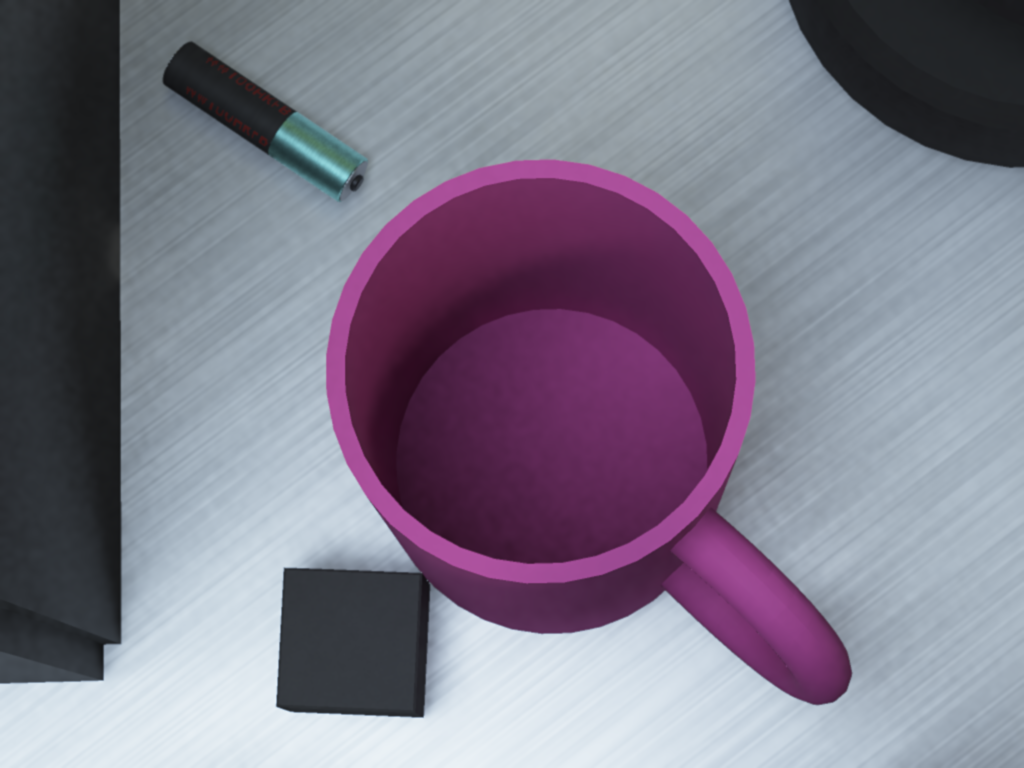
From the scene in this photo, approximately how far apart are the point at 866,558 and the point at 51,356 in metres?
0.166

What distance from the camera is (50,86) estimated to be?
472mm

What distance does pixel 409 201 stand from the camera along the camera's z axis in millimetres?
539

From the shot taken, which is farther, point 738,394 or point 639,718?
point 639,718

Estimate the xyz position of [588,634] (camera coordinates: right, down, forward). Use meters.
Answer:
(0.015, 0.049, 0.524)

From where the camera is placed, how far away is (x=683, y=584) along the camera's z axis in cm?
49.3

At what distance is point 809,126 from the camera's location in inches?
21.23

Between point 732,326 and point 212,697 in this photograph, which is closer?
point 732,326

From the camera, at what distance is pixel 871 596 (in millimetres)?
524

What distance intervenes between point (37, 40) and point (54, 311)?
4.7 centimetres

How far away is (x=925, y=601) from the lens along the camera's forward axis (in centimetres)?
52.3

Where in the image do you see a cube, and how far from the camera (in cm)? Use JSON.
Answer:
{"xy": [353, 642], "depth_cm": 49.9}

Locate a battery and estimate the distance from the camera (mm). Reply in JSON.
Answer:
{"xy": [265, 121], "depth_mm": 532}

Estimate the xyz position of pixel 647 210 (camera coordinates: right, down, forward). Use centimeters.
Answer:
(2.1, -2.7, 42.2)

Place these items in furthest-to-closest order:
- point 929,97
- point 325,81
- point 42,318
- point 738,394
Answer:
point 325,81 → point 929,97 → point 42,318 → point 738,394

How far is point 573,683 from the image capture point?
523 millimetres

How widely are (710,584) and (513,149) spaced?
140 mm

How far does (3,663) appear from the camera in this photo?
46.4cm

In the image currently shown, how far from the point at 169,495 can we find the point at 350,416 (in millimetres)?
122
